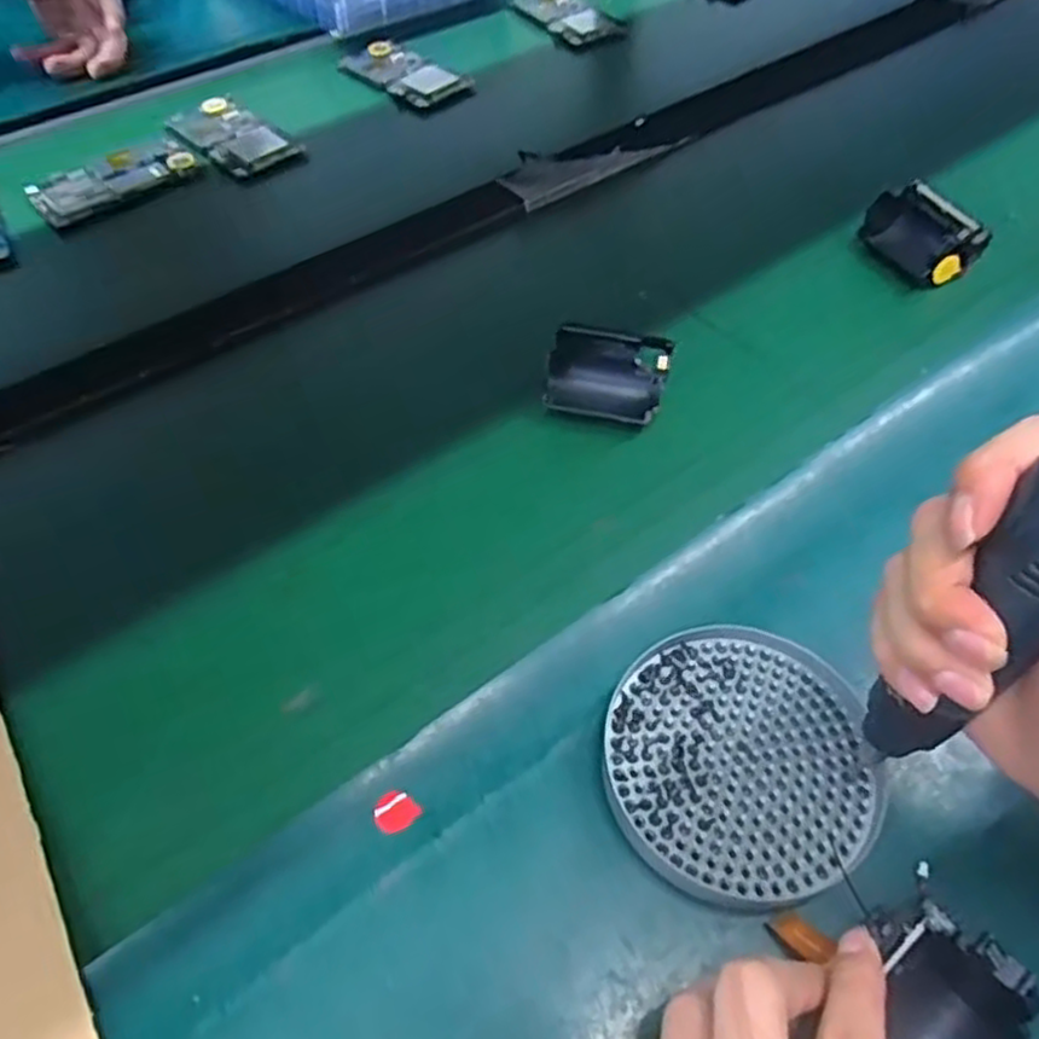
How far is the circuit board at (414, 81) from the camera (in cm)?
74.9
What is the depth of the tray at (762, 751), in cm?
35.7
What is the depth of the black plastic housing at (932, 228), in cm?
57.7
